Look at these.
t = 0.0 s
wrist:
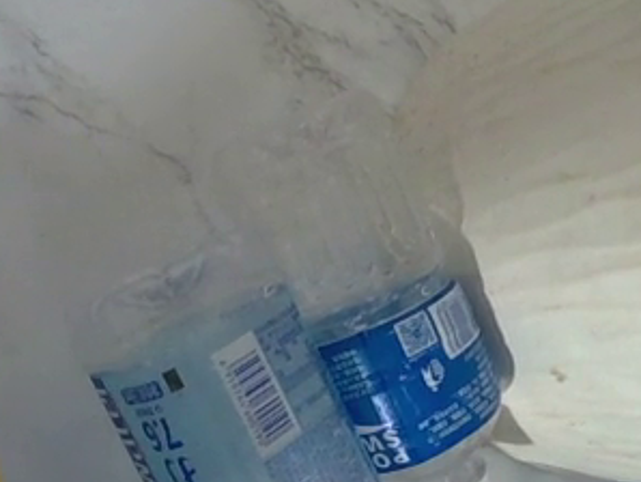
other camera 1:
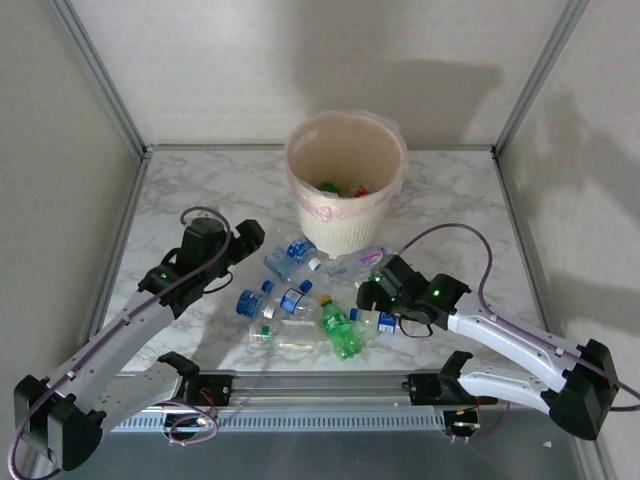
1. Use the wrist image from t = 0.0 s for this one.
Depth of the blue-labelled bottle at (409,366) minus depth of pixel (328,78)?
Roughly -7.7 centimetres.
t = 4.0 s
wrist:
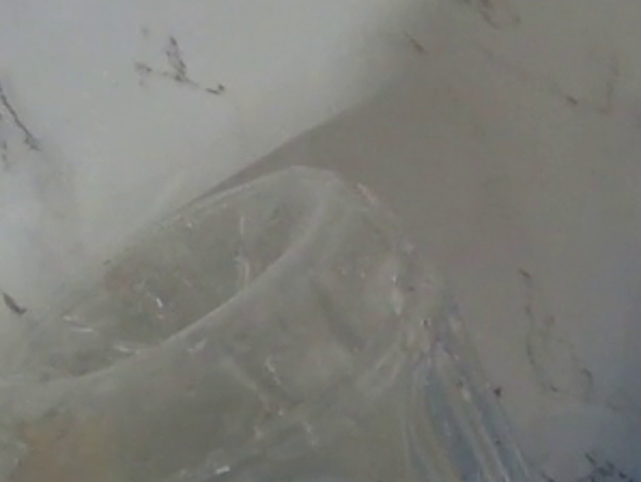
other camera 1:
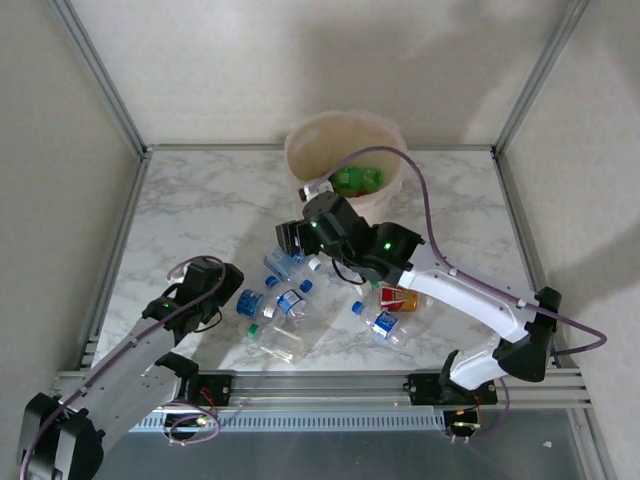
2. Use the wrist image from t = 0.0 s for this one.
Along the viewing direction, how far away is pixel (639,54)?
Roughly 23.4 centimetres.
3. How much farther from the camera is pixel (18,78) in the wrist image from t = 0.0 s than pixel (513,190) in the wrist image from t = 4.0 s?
10.2 centimetres.
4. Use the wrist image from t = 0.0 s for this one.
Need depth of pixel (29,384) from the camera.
Roughly 25.9 centimetres.
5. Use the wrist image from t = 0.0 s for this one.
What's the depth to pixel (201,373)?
Roughly 22.9 centimetres.
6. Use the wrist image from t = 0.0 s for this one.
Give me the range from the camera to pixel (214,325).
Roughly 23.6 centimetres.
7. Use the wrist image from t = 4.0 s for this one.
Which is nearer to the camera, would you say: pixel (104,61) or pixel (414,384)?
Pixel (104,61).
